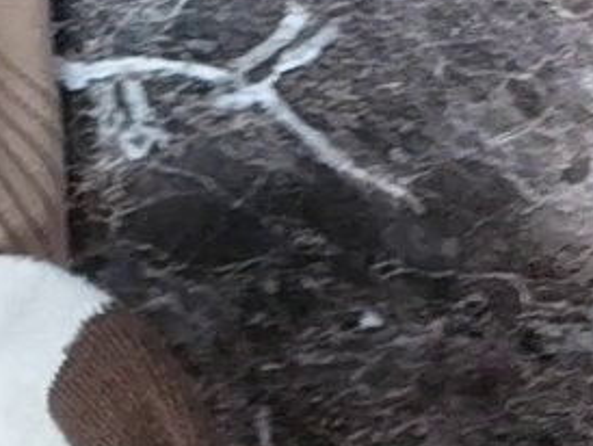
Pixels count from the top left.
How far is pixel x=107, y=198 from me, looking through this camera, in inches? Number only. 6.5
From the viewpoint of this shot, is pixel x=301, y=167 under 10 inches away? Yes
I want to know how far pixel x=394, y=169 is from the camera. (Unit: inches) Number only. 6.4
